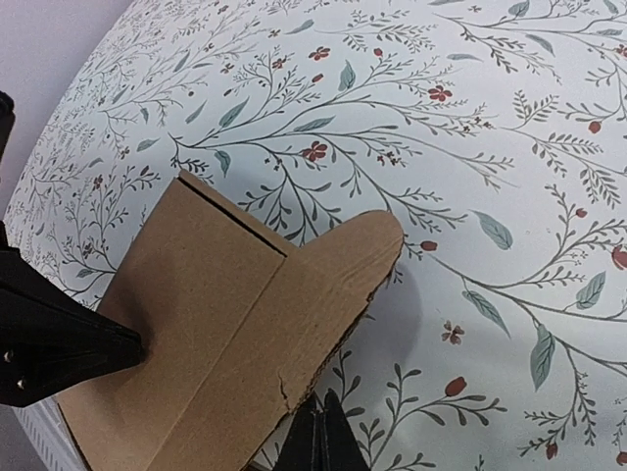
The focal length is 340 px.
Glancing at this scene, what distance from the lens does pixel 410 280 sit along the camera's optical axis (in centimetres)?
15.9

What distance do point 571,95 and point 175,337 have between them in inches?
10.25

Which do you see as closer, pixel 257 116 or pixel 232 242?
pixel 232 242

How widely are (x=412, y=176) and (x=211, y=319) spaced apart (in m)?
0.126

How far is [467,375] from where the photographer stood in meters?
0.134

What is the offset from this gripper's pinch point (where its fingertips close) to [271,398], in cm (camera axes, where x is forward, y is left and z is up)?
(1.6, 1.7, -0.7)

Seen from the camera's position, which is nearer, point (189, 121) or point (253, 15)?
point (189, 121)

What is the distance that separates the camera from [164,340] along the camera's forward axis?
0.137 meters

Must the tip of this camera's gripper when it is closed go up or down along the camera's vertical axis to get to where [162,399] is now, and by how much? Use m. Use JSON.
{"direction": "down", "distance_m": 0.022}

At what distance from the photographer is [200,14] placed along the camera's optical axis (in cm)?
35.4

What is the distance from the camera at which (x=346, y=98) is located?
212 mm

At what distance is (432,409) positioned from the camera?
13.4 centimetres

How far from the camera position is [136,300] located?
0.151m

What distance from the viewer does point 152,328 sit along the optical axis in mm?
142

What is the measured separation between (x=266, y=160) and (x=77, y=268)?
0.717ft

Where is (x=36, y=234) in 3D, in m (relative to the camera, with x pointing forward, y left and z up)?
(0.331, 0.363, -0.001)

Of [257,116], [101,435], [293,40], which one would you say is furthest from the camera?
[293,40]

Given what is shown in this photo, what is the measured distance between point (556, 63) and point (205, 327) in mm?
263

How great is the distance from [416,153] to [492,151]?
0.044m

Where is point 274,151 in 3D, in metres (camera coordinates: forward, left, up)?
(0.217, 0.027, 0.054)

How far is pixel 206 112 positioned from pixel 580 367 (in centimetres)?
31.2

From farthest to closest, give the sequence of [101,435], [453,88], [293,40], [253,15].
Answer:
[253,15] > [293,40] > [453,88] > [101,435]

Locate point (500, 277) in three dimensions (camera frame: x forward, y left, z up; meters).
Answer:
(0.143, -0.089, -0.021)

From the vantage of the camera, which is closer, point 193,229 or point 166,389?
point 166,389

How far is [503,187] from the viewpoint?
0.512 ft

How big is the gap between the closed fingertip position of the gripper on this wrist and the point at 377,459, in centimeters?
3.7

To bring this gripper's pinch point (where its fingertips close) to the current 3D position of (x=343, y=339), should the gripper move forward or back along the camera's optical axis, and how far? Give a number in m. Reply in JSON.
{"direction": "forward", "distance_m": 0.019}
